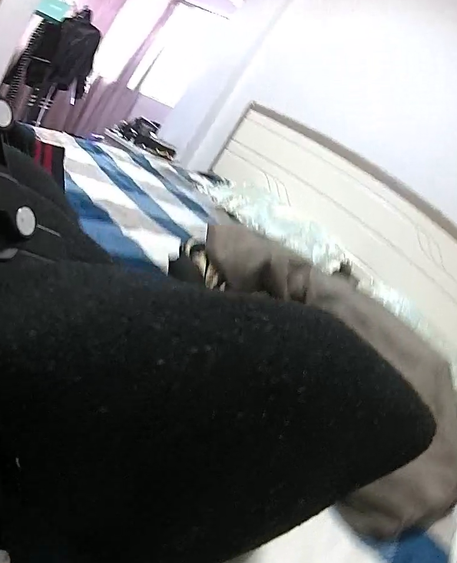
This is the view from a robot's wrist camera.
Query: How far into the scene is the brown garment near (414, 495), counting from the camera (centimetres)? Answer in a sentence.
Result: Looking through the camera, the brown garment near (414, 495) is about 33.1cm away.
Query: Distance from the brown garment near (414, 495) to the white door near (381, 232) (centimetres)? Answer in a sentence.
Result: The white door near (381, 232) and the brown garment near (414, 495) sit about 148.0cm from each other.
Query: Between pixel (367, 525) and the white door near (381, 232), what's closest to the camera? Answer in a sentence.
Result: Comparing pixel (367, 525) and the white door near (381, 232), the smaller distance from the camera belongs to pixel (367, 525).
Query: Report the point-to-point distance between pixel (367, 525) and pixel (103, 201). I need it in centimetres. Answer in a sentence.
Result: The vector from pixel (367, 525) to pixel (103, 201) has a length of 82.2cm.
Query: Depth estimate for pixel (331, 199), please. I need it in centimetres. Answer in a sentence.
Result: Pixel (331, 199) sits 176.8cm from the camera.
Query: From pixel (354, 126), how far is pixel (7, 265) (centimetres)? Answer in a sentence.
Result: From pixel (354, 126) to pixel (7, 265) it is 202.1cm.
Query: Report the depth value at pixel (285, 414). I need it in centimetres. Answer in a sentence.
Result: Relative to the camera, pixel (285, 414) sits at a depth of 7.1cm.
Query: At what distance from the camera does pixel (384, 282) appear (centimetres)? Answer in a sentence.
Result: The estimated depth of pixel (384, 282) from the camera is 161.3cm.
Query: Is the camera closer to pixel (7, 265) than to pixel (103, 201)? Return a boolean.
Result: True
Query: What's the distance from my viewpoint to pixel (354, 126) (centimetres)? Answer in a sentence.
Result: The scene depth at pixel (354, 126) is 174.8cm.
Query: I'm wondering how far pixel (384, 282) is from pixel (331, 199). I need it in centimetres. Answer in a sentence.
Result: distance from pixel (331, 199) to pixel (384, 282) is roughly 49.6cm
